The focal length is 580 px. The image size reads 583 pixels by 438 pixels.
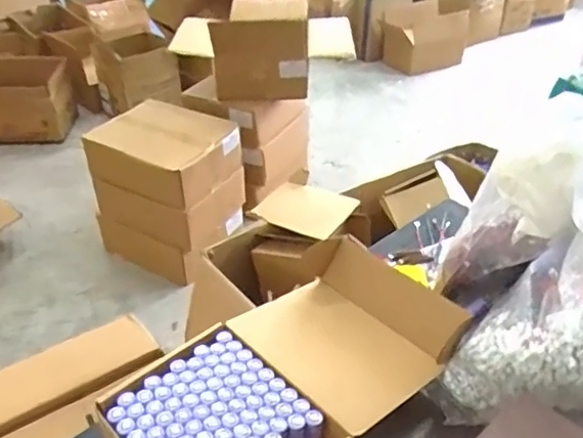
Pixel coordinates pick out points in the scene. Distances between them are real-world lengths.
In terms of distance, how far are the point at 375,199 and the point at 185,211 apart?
20.41 inches

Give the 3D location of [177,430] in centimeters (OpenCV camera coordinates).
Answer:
(-8.8, 16.3, 44.8)

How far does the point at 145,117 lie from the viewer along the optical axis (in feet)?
5.472

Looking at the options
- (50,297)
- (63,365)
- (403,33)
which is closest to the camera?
(63,365)

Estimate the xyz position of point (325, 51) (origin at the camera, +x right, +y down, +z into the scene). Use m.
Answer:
(0.102, -0.499, 1.734)

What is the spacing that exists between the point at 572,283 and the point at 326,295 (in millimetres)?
245

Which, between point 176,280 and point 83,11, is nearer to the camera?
point 176,280

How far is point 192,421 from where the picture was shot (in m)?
0.456

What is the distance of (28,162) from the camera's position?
2108 millimetres

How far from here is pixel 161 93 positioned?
8.646 feet

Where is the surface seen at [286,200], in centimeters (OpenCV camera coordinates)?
(-1.0, -4.0, 124.1)

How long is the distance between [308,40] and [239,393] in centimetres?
141.7

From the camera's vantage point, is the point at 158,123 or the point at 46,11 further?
the point at 46,11

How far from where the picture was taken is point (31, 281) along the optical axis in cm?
161.9

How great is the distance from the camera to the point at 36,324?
4.947ft

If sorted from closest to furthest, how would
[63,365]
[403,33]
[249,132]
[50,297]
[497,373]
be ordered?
[497,373], [63,365], [50,297], [249,132], [403,33]

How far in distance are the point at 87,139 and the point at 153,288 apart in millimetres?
446

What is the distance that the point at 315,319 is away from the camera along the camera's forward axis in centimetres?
57.0

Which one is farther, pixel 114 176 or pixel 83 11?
pixel 83 11

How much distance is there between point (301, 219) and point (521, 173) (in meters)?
0.738

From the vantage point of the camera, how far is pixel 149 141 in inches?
61.46

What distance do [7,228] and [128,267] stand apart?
37.9cm

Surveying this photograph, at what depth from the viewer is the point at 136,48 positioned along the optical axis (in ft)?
7.914
